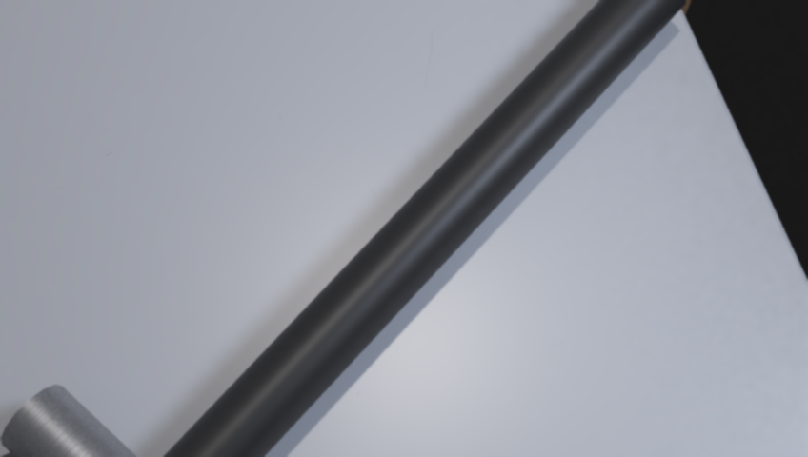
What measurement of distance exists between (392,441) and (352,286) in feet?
0.18

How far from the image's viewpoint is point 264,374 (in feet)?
1.47

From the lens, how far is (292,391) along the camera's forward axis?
44.8cm

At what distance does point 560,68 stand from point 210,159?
0.435 feet

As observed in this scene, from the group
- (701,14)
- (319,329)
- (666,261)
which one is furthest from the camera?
(701,14)

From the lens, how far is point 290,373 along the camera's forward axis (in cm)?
44.8

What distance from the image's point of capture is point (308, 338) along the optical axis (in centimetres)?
45.2

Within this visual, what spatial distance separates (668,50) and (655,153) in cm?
4.3

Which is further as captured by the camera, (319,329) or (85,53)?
(85,53)

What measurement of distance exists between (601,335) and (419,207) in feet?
0.26

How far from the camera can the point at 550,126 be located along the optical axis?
48.3 centimetres

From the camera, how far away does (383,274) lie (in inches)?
18.10

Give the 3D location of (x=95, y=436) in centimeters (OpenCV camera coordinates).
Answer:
(-10.0, 6.8, 44.3)

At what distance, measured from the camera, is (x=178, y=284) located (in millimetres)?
487

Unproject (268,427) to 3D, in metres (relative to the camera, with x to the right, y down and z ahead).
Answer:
(-0.044, 0.065, 0.445)

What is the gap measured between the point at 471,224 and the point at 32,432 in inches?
6.36

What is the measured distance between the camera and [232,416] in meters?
0.44

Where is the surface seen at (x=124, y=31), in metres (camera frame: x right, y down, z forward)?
(-0.107, -0.075, 0.522)

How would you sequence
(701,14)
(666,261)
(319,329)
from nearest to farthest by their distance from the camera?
(319,329) < (666,261) < (701,14)

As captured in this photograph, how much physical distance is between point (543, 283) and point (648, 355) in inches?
1.76

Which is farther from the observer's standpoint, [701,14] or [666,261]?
[701,14]

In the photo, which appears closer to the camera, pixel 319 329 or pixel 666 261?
pixel 319 329

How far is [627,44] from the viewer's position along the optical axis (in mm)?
494
